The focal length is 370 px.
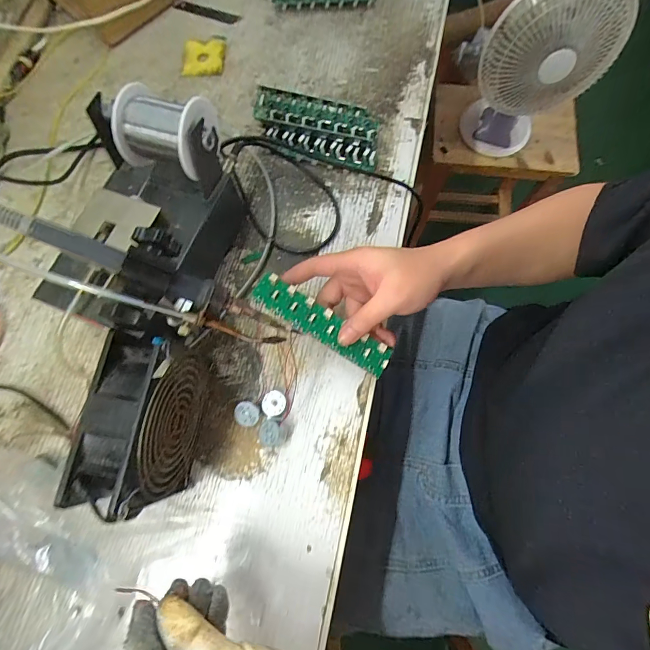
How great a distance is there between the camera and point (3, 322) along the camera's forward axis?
1.271 feet

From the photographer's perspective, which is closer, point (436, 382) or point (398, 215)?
point (398, 215)

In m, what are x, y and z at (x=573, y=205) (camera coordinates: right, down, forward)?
(0.252, -0.121, 0.372)

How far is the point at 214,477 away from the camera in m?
0.342

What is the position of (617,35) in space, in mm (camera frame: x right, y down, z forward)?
(436, -431, 544)

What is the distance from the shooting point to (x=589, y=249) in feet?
1.137

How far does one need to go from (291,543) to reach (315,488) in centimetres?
5.0

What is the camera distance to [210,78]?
1.556ft

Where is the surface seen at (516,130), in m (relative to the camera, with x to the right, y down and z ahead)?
(0.389, -0.393, 0.740)

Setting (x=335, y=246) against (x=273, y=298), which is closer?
(x=273, y=298)

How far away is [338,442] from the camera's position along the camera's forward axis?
346 millimetres

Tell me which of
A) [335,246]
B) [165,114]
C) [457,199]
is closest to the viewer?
[165,114]

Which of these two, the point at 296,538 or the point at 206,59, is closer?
the point at 296,538

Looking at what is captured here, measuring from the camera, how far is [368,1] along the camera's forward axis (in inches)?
19.12

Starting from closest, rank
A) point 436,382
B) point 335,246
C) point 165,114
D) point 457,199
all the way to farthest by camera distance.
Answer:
point 165,114
point 335,246
point 436,382
point 457,199

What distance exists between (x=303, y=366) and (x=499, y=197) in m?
0.972

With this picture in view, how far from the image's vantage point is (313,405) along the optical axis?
35.7 centimetres

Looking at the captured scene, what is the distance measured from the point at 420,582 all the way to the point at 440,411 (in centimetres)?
19.4

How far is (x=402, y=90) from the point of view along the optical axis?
1.492 ft

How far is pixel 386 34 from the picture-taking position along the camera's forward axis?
1.571 ft

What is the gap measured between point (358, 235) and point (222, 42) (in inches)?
13.42

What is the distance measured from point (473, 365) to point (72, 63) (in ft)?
2.206

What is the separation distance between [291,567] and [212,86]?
0.555 meters
